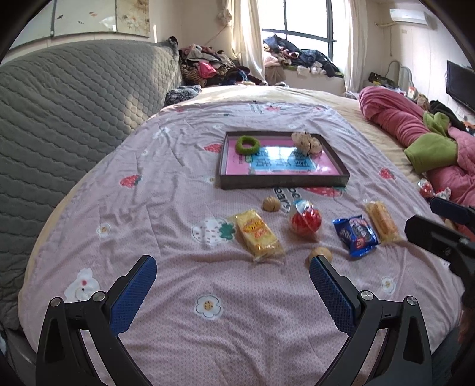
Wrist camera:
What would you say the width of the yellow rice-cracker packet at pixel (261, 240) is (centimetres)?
4.3 cm
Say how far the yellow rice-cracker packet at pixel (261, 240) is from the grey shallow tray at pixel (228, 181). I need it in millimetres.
167 mm
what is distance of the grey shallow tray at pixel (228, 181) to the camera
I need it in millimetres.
384 mm
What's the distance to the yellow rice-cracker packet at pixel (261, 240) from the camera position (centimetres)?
26.1 cm
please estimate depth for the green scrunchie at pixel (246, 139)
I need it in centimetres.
51.7 cm
